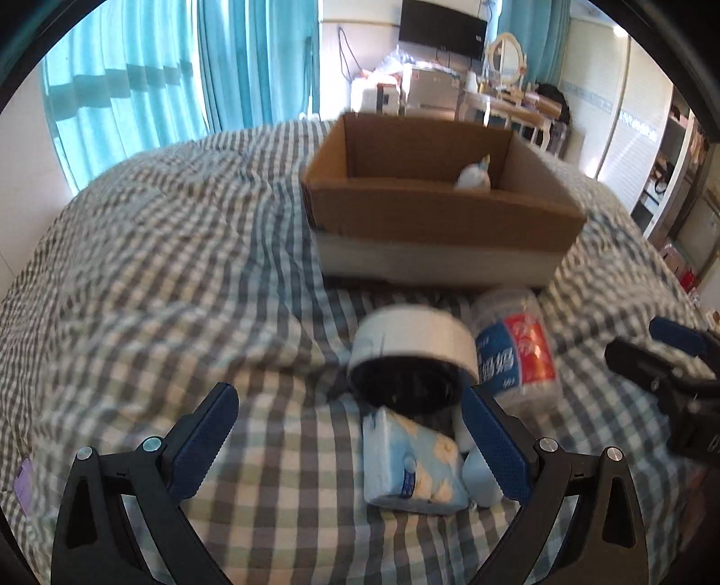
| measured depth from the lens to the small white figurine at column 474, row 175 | 10in |
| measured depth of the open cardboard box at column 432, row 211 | 7in |
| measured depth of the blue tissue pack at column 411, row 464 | 5in |
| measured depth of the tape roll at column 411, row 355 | 5in |
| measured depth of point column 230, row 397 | 4in |
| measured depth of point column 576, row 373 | 6in |
